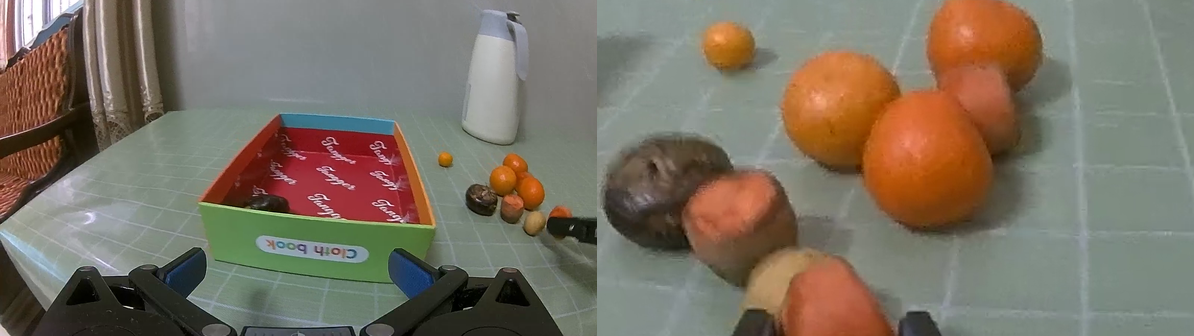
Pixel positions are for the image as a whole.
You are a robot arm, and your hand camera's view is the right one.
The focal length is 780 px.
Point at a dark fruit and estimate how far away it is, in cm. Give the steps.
Position in the image: (652, 188)
Edges: (630, 241), (689, 134)
Size in the image = √((689 − 630)² + (241 − 134)²) = 122 px
True size ≈ 3.9 cm
Distance = focal length × true size / size in the image = 780 × 3.9 / 122 = 24.9 cm
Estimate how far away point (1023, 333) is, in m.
0.193
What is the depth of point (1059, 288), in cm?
20.4
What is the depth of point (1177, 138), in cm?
25.6
